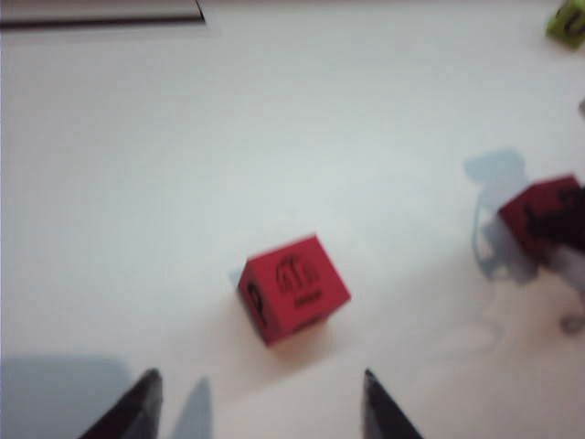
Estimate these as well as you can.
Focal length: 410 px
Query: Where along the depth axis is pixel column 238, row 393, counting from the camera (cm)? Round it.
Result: 26 centimeters
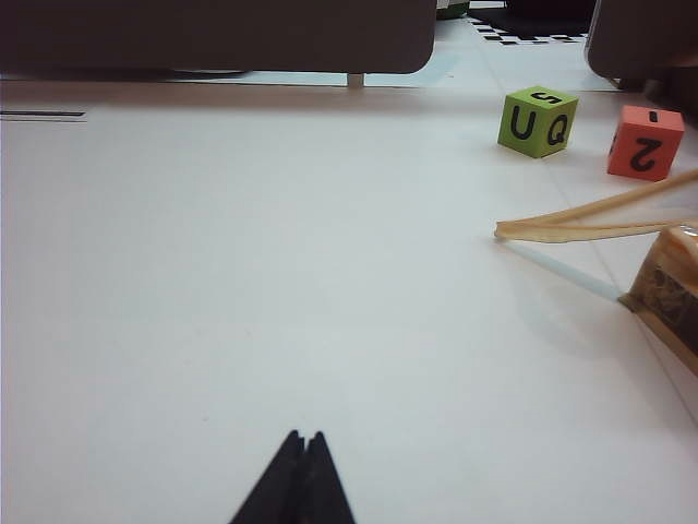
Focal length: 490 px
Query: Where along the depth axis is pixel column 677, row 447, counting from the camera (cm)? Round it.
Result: 24 centimeters
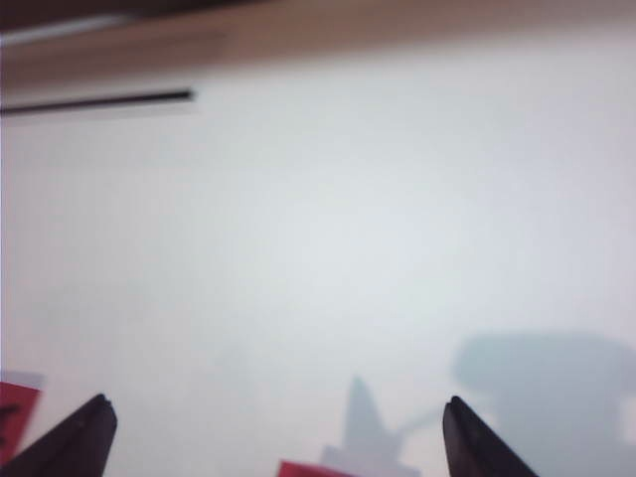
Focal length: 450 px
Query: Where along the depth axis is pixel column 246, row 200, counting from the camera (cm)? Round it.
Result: 35 centimeters
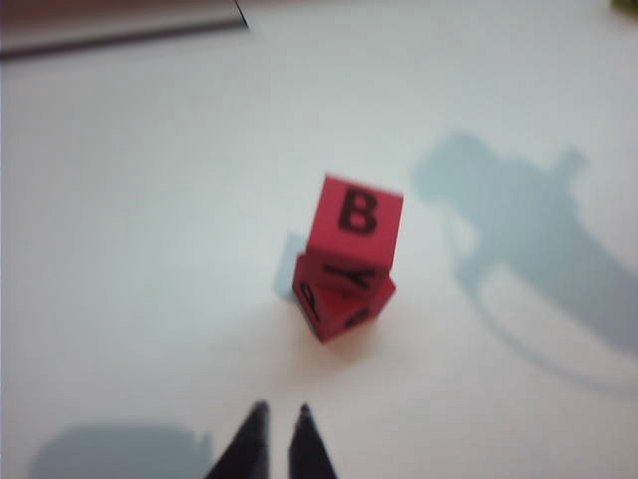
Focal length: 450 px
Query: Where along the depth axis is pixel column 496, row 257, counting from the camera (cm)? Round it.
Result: 39 centimeters
